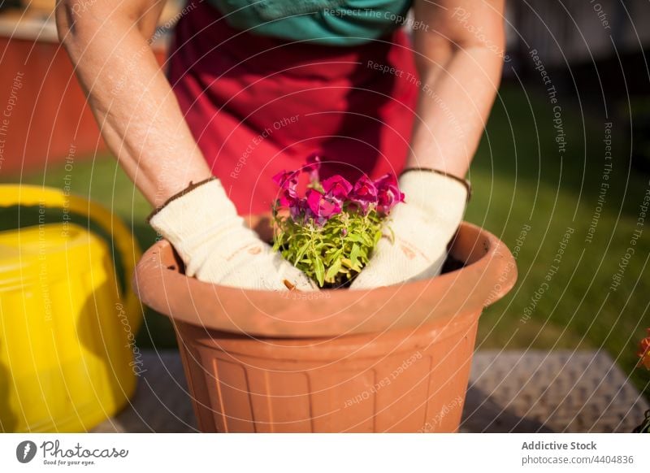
Query: Is the flowering plant at pixel (330, 221)'s width bigger than 10 inches?
Result: nope
Query: How far is the pink flower at pixel (387, 193) from me, looking through this camera? In inches, please. A rough figure will do.
Result: about 34 inches
Query: What distance is the white gardening glove at pixel (223, 243) from the camera at? In inches, please. A rough figure will do.
Result: about 34 inches
